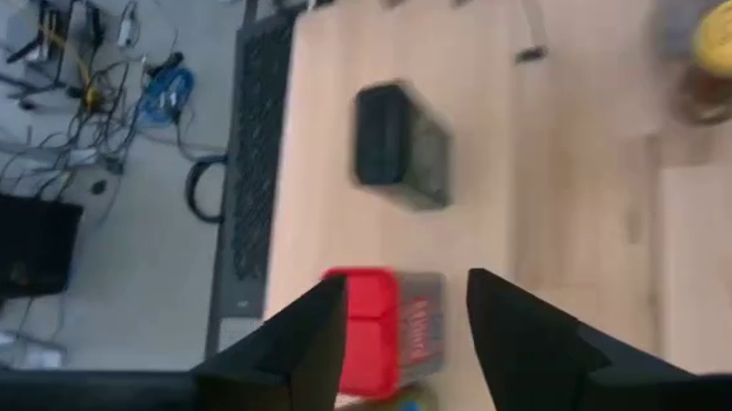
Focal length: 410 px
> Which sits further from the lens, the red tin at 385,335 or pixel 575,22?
Pixel 575,22, I'd say.
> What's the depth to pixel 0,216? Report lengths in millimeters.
Somewhere near 1779 mm.
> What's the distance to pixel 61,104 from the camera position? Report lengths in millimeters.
Estimated at 2345 mm.
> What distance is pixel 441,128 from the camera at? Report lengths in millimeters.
Estimated at 273 mm.
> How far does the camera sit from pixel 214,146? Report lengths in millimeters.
About 1696 mm from the camera.
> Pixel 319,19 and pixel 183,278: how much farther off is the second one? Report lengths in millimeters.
By about 1283 mm.
